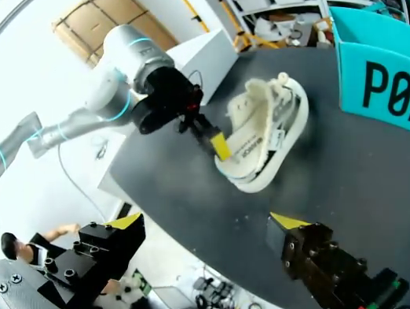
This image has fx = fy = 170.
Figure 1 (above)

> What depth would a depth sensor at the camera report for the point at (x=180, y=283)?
841 mm.
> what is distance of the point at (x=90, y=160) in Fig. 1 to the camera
1288 mm.
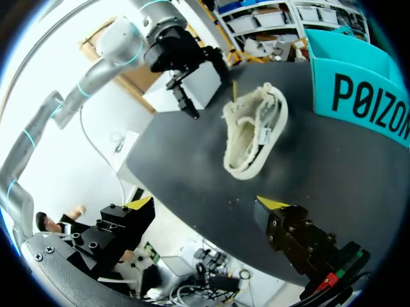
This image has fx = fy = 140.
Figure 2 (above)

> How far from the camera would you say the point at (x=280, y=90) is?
349 mm.
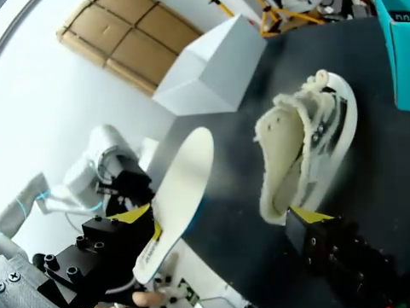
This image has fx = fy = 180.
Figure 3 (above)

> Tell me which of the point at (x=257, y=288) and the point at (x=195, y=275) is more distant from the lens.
The point at (x=195, y=275).
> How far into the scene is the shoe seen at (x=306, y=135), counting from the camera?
170 mm.
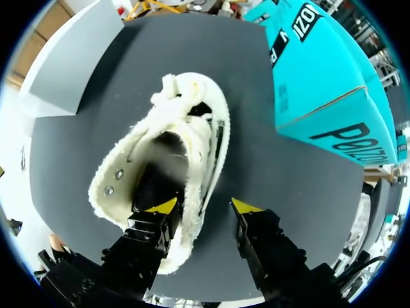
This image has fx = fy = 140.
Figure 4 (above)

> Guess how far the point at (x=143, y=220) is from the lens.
74 mm.
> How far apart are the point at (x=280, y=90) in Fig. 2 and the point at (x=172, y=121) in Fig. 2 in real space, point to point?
451 mm.
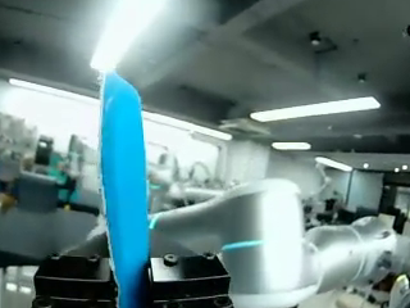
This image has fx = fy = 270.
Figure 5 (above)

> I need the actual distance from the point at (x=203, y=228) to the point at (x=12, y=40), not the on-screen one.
6486 mm.
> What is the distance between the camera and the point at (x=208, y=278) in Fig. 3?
1155 mm.
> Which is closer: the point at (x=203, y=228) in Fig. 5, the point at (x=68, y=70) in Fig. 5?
The point at (x=203, y=228) in Fig. 5.
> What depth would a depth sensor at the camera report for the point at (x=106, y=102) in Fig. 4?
184 mm.
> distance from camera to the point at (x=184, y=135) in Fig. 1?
479 mm.
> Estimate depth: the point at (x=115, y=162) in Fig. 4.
89 mm.
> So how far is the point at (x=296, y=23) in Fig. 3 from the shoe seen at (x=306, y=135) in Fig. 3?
2243 mm.
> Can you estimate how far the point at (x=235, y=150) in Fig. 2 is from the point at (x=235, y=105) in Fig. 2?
101 mm.
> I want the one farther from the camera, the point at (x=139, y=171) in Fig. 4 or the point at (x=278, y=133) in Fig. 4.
The point at (x=278, y=133) in Fig. 4.
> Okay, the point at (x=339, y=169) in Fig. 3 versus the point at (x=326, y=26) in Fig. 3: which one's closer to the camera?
The point at (x=339, y=169) in Fig. 3.
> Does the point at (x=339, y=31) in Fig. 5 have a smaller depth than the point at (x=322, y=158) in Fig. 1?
No.
